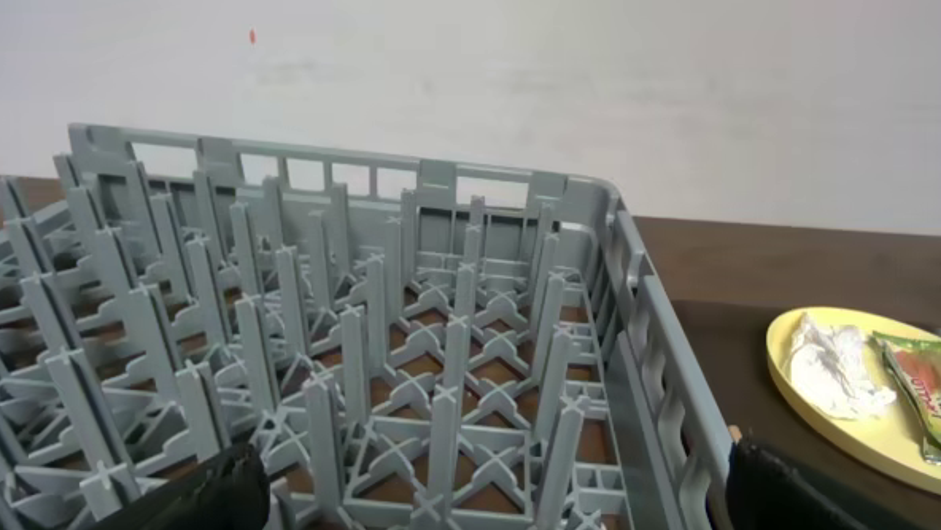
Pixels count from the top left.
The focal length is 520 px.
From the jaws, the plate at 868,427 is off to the right as seen in the photo.
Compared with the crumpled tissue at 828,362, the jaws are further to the left in the image.
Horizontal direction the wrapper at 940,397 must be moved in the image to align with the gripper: left.
